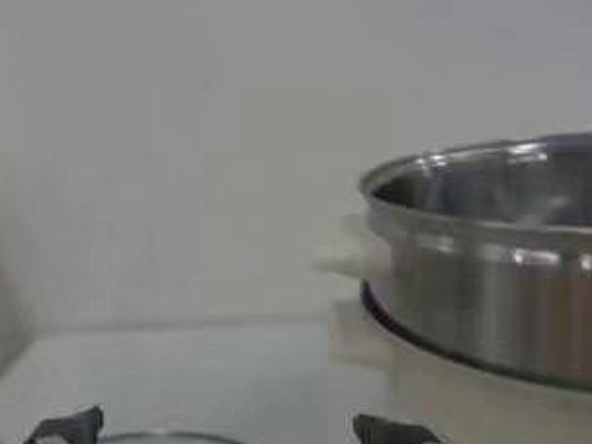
Please report the distance between the lens and the spot at pixel column 284, row 28. (Unit: mm)
Answer:
727 millimetres.
What's the 3D distance the spot at pixel column 284, row 28 to the spot at pixel column 73, row 382, in mm?
Answer:
448 millimetres.
I need the actual distance from the spot at pixel column 503, row 206 to the spot at pixel column 210, row 212, not the on-screen one. (Unit: mm)
Answer:
348 millimetres.
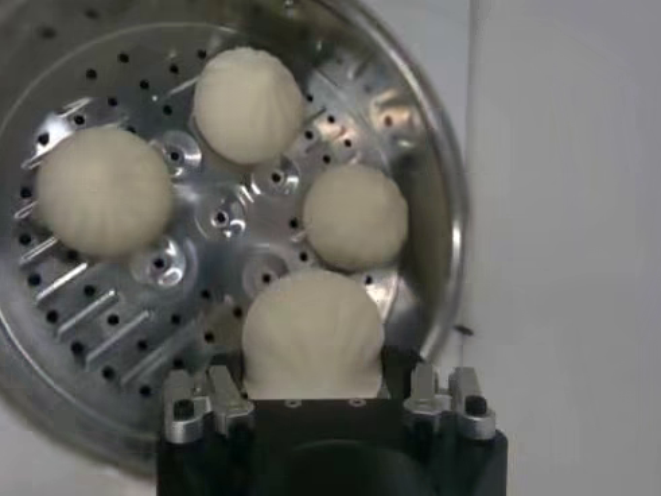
Please report the distance between the lens and the spot at pixel column 636, row 47. (Unit: mm)
Answer:
435 millimetres.
What's the 3D distance the spot at pixel column 636, row 47 to the spot at pixel column 35, row 299, in mm?
Answer:
536 millimetres.
I need the actual distance from the spot at pixel column 566, row 138 to the spot at pixel column 632, row 81, not the on-screen one. (Unit: mm)
Answer:
71 millimetres.
